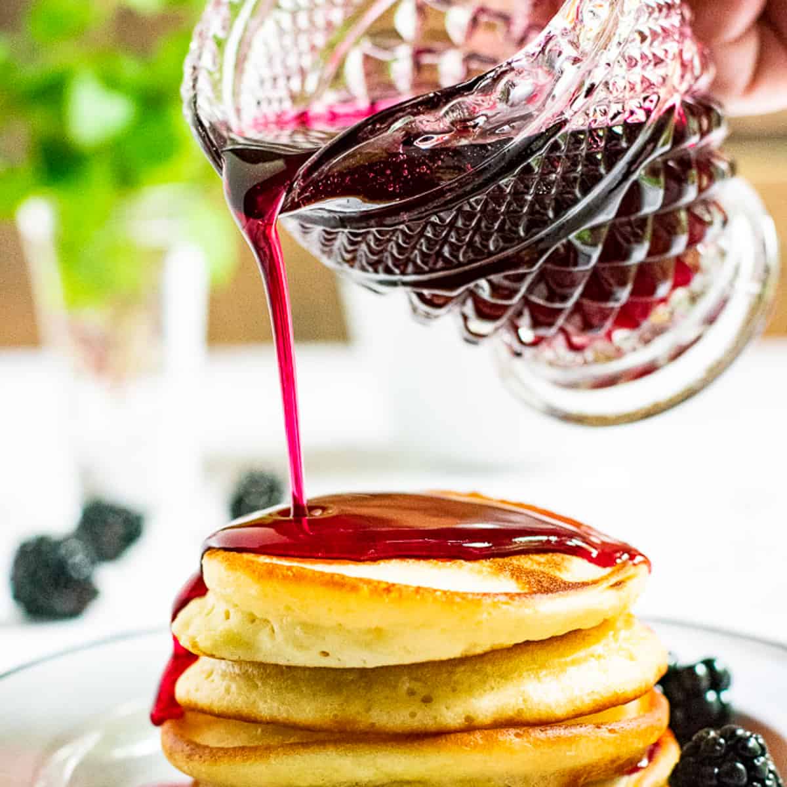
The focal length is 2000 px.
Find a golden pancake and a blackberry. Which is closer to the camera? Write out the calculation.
Golden pancake: at (440, 685), depth ≈ 39.2 cm
Blackberry: at (52, 577), depth ≈ 56.0 cm
Comparison: 39.2 < 56.0
Closer to the camera: golden pancake
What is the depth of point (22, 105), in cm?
70.1
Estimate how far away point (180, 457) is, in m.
0.722
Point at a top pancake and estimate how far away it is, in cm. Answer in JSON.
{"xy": [397, 608], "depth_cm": 37.9}
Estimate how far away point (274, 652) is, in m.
0.393
